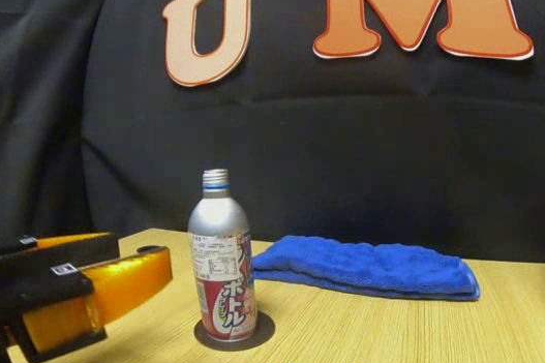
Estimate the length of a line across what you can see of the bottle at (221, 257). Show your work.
Physical size ~ 5.8 cm
Edge pixels: (192, 260), (252, 254)
Size in pixels = sqrt((252 - 192)**2 + (260 - 254)**2) = 60 px
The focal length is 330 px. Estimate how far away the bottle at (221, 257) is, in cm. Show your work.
Depth = focal length * physical size / size in pixels = 330 * 5.8 / 60 = 31.9 cm
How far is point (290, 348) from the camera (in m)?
0.33
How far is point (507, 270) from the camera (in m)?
0.50
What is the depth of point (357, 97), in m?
0.53
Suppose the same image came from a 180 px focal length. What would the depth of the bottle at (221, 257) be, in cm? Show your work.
Depth = focal length * physical size / size in pixels = 180 * 5.8 / 60 = 17.4 cm
